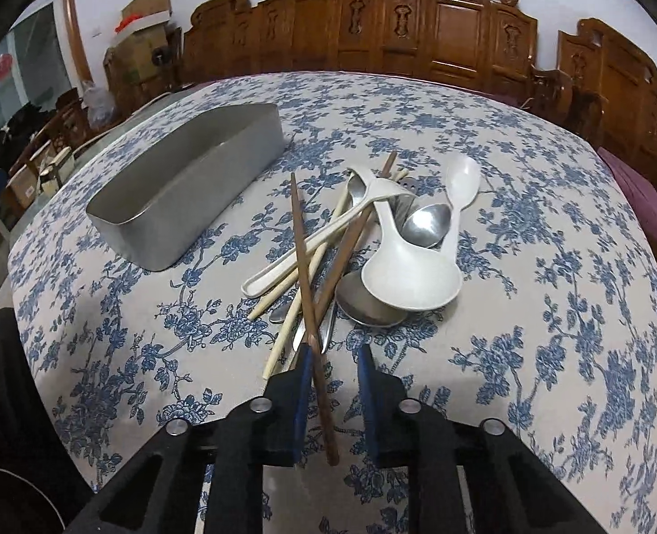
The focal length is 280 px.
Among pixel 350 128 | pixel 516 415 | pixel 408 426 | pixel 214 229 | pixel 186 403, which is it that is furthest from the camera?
pixel 350 128

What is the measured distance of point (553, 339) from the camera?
130mm

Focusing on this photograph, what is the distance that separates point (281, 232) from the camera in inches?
8.10

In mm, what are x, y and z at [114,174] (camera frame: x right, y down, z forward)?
(-371, -167, 352)

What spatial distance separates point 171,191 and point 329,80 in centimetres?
52.2

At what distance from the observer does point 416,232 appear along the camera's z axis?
0.585ft

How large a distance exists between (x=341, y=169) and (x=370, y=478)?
0.248 meters

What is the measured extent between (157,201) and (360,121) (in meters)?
0.282

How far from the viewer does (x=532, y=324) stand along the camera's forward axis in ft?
0.457

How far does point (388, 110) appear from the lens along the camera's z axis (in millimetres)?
367

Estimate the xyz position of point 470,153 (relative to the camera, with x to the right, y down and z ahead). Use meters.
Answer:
(0.165, -0.136, 0.275)

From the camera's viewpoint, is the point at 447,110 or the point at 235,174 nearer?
the point at 235,174

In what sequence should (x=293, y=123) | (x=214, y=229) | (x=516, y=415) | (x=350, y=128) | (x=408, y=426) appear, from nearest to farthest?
1. (x=408, y=426)
2. (x=516, y=415)
3. (x=214, y=229)
4. (x=350, y=128)
5. (x=293, y=123)

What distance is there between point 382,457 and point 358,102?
472 millimetres

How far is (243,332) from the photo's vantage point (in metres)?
0.155

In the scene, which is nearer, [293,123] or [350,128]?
[350,128]

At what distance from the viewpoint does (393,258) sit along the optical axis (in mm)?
157

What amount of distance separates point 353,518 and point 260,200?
239 mm

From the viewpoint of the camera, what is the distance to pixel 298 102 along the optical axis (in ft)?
1.369

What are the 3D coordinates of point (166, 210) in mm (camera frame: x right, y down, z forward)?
(-117, -43, 171)

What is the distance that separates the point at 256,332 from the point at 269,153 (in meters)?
0.192

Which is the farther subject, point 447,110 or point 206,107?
point 206,107

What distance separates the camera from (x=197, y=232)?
0.683 ft
